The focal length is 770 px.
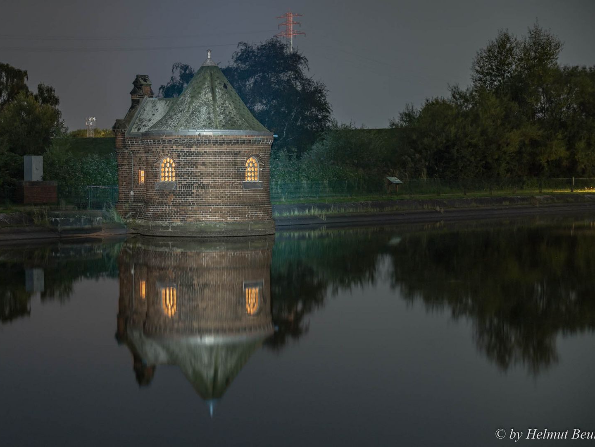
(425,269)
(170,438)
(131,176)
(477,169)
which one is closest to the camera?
(170,438)

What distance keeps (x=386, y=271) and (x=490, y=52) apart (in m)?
51.3

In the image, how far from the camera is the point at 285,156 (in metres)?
52.8

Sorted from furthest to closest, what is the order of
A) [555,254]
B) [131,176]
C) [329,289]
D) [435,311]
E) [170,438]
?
[131,176] → [555,254] → [329,289] → [435,311] → [170,438]

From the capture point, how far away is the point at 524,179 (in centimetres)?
5705

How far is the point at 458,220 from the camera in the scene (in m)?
38.9

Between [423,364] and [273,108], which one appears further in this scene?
[273,108]

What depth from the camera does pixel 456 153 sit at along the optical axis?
177 feet

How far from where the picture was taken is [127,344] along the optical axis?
10622 millimetres

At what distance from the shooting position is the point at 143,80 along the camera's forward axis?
104ft

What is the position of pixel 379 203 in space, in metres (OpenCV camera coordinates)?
(4.28, -1.03, 40.52)

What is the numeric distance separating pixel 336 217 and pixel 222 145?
11.1m

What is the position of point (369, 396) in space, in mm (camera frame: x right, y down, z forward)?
(752, 1814, 8097)

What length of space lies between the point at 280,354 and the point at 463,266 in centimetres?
1006

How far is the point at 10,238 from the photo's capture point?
25.3m

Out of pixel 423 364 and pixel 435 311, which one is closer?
pixel 423 364

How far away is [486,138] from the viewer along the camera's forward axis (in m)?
56.5

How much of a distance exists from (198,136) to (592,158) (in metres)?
45.6

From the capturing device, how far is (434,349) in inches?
404

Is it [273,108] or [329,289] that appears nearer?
[329,289]

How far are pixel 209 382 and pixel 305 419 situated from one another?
1605 mm

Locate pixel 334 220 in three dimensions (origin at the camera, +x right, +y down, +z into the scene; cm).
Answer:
(172, -13, 3638)

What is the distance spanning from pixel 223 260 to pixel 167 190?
826cm
